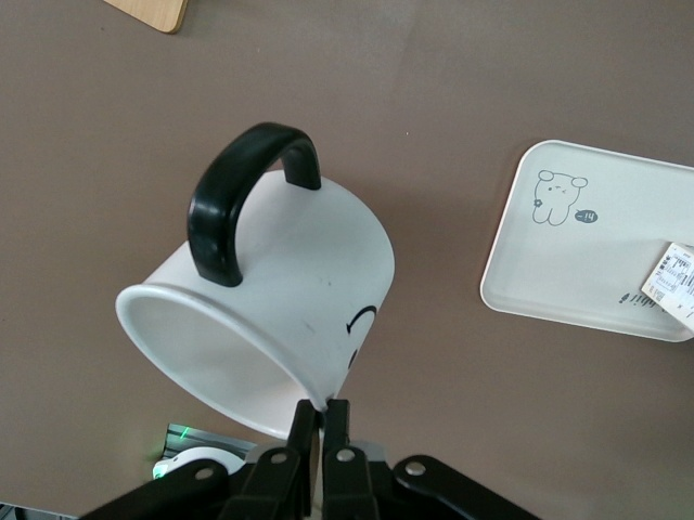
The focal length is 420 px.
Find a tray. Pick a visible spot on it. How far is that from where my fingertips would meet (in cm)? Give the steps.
Where the fingertips would meet: at (324, 423), depth: about 16.4 cm
Tray: at (591, 219), depth: about 50.8 cm
Forward = object depth - fingertip depth = 50.8 - 16.4 = 34.4 cm
Right of the fingertips: about 30.3 cm
Down from the fingertips: about -11.7 cm
Straight-line distance = sqrt(forward^2 + right^2 + down^2) = sqrt(34.4^2 + 30.3^2 + (-11.7)^2) = 47.3 cm
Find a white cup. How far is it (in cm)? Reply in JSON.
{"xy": [271, 340], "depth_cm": 13.0}
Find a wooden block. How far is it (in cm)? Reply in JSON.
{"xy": [163, 22], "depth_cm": 43.6}
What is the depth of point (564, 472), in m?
0.665
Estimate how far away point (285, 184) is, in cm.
16.9
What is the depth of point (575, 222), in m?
0.510
